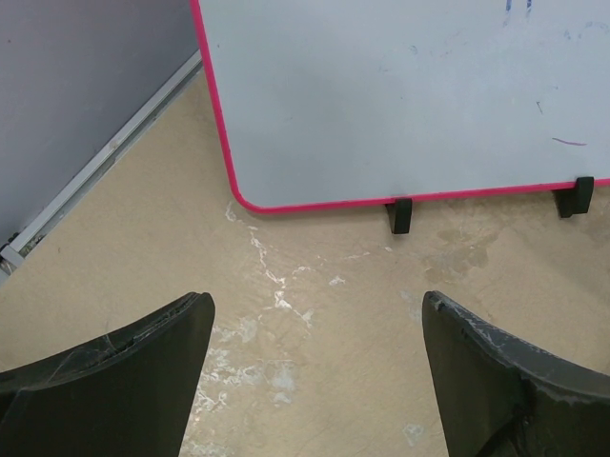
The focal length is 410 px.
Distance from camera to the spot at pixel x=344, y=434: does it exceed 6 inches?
yes

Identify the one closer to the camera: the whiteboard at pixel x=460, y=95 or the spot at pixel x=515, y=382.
the spot at pixel x=515, y=382

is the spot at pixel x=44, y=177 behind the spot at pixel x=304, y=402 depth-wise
yes

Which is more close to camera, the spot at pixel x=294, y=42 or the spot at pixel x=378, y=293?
the spot at pixel x=294, y=42

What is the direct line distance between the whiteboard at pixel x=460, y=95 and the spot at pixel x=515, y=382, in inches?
10.1 inches

